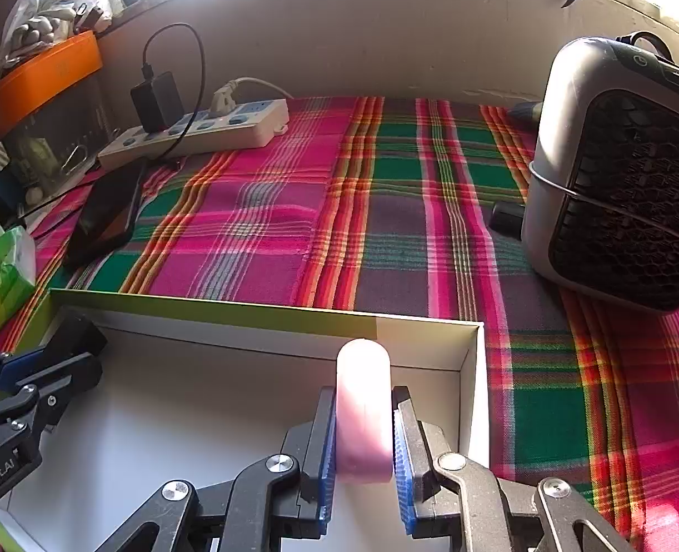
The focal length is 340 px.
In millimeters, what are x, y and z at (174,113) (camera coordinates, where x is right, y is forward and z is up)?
(-198, 344, 198)

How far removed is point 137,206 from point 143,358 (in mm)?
168

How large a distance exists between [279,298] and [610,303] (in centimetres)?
18.6

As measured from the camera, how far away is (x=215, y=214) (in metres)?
0.238

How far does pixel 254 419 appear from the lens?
0.431 ft

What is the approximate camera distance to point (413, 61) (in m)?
0.366

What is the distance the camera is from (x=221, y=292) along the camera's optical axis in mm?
184

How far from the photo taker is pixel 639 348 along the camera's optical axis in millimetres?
129

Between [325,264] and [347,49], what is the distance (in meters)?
0.339

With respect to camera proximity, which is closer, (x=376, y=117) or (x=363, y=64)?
(x=376, y=117)

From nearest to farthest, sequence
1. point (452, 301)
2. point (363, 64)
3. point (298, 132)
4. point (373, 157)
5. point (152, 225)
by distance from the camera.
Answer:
point (452, 301)
point (152, 225)
point (373, 157)
point (298, 132)
point (363, 64)

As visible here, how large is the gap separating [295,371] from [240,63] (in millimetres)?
444

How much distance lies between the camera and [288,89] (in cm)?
42.1

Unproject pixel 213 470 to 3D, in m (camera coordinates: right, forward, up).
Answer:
(-0.054, 0.117, -0.078)

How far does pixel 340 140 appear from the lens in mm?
301

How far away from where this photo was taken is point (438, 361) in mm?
130

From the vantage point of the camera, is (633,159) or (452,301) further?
(452,301)
